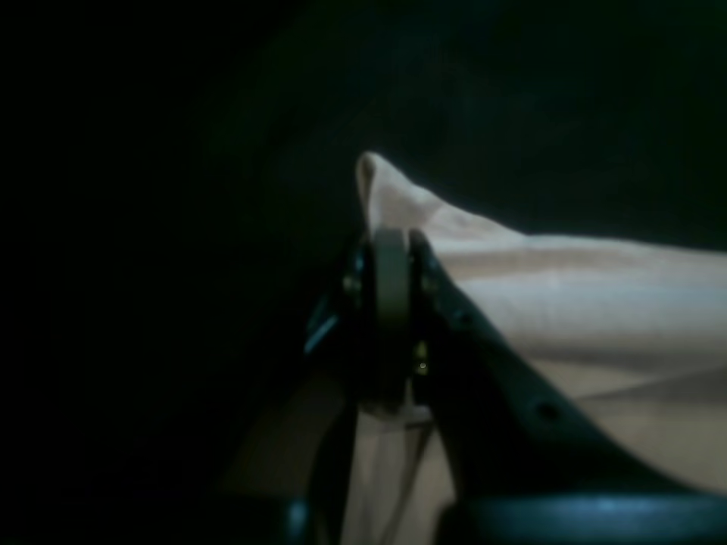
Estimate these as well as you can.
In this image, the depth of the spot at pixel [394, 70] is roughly 8.4 in.
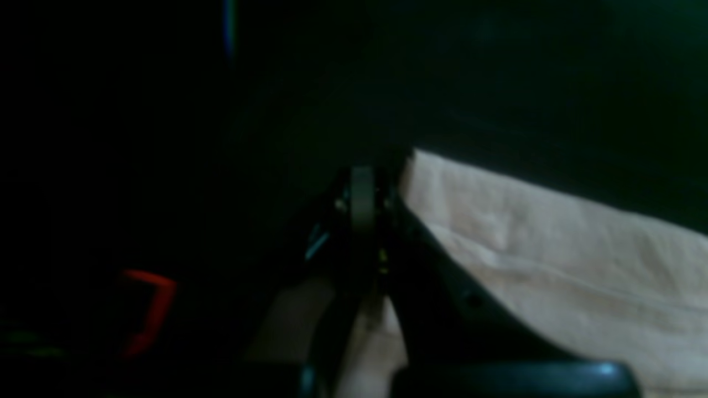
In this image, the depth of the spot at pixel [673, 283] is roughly 7.1 in.
